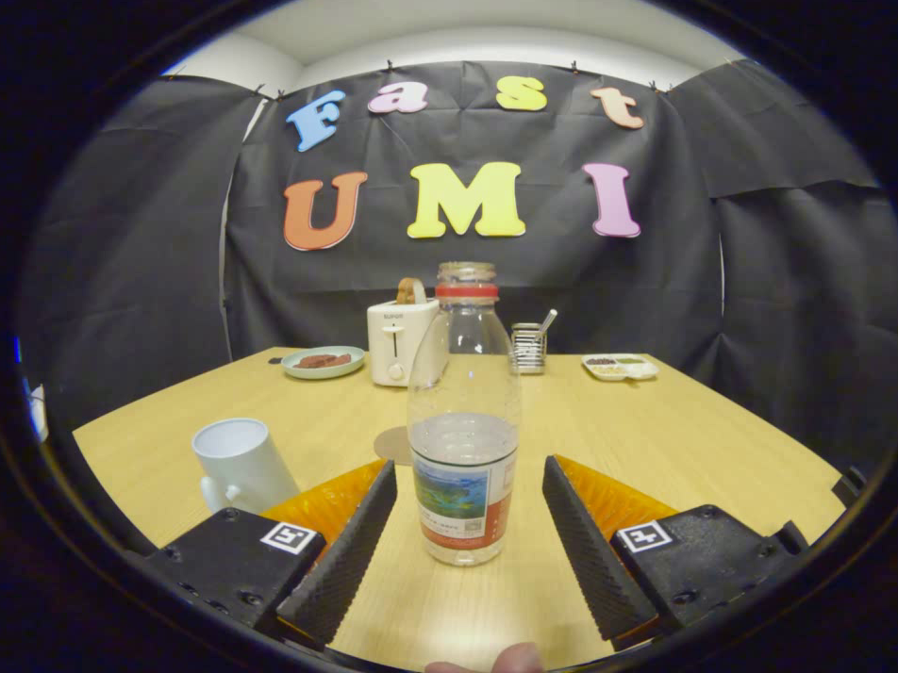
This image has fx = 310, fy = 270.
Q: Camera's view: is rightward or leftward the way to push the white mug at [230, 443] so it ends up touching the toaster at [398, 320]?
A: Rightward.
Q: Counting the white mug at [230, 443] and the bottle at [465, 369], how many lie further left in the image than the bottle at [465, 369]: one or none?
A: One.
